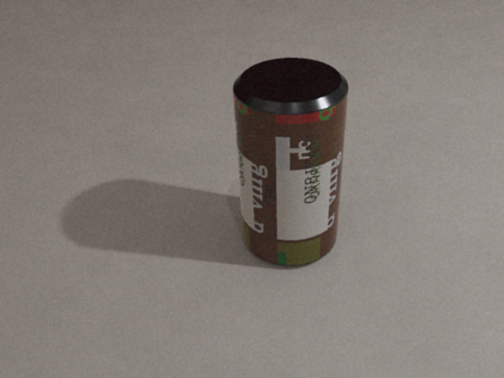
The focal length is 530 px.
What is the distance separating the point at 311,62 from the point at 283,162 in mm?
66

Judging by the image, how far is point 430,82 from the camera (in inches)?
21.80

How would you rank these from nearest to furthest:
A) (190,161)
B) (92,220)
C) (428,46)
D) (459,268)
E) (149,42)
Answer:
(459,268), (92,220), (190,161), (428,46), (149,42)

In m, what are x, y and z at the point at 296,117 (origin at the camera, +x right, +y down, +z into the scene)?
(0.023, -0.038, 0.278)

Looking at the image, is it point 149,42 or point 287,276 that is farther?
point 149,42

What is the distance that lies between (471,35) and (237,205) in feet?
1.381

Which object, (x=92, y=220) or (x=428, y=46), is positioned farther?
(x=428, y=46)

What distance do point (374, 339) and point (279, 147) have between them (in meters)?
0.123

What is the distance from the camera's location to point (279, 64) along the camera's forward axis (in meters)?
0.316

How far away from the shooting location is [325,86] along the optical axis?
0.955 ft

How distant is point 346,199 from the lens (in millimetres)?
405

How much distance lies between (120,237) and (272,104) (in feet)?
0.547

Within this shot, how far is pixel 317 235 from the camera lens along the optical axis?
1.100ft

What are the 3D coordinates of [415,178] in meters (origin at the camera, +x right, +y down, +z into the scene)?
(0.131, -0.009, 0.423)

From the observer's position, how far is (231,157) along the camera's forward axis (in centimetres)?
45.8

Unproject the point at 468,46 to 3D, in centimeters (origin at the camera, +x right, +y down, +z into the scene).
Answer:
(25.5, -16.7, 62.1)

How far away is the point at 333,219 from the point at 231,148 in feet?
0.514

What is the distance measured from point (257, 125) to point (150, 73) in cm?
34.5

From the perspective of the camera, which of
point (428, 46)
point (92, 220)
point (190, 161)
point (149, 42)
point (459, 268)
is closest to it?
point (459, 268)

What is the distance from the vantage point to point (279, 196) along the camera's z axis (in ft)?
1.023

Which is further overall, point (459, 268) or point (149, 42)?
point (149, 42)

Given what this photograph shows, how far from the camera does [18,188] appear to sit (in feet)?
1.423

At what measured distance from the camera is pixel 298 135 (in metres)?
0.285
